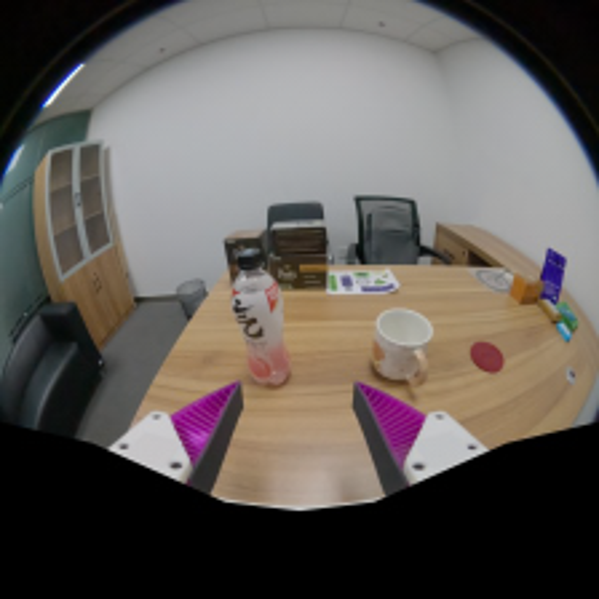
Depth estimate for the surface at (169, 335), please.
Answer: ~162.0 cm
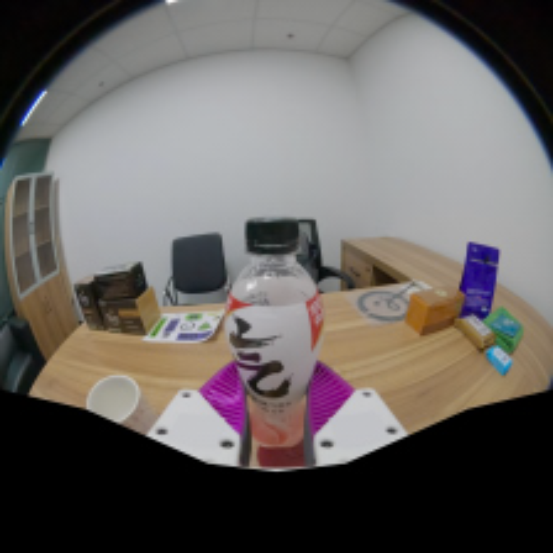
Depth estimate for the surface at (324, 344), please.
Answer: ~40.5 cm
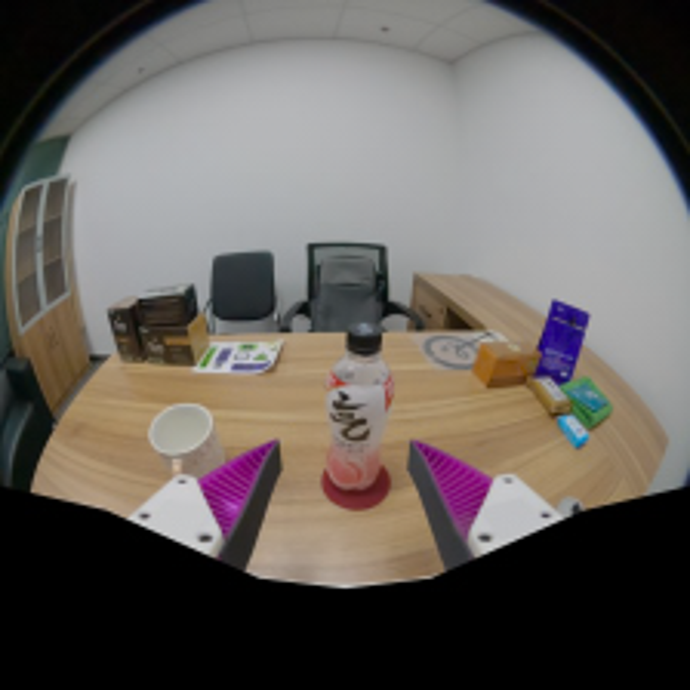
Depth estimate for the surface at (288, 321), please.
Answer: ~113.5 cm
